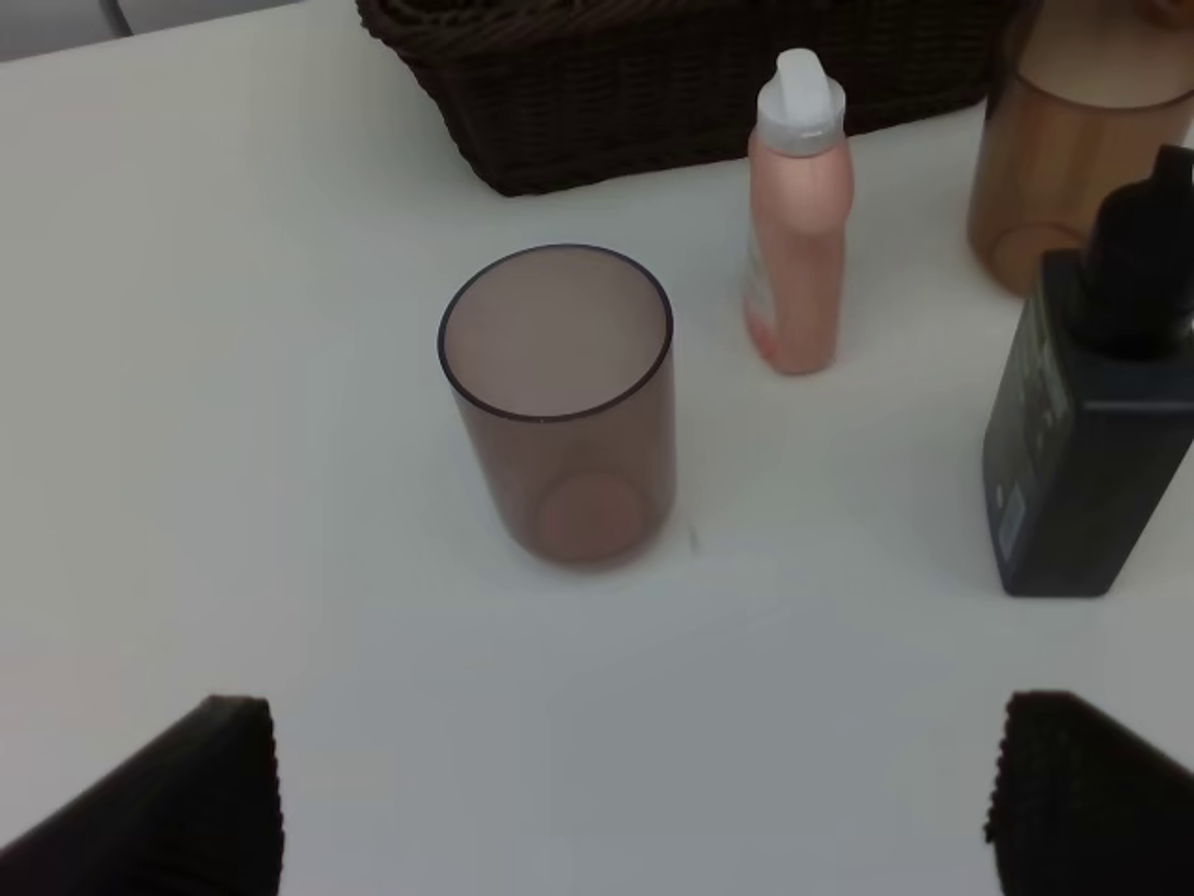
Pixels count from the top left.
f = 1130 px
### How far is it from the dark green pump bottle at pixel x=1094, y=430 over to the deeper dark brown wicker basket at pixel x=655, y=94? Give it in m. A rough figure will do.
0.25 meters

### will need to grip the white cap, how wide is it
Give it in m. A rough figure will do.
0.03 meters

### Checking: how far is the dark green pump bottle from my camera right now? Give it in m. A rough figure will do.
0.31 meters

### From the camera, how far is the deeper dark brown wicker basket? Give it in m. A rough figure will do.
0.48 meters

